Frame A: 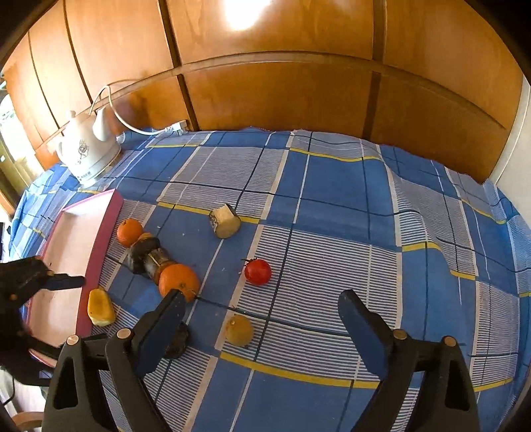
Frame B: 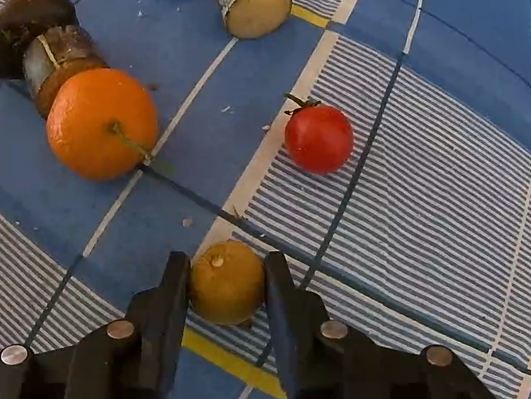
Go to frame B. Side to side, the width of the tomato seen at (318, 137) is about 2.6 centimeters.
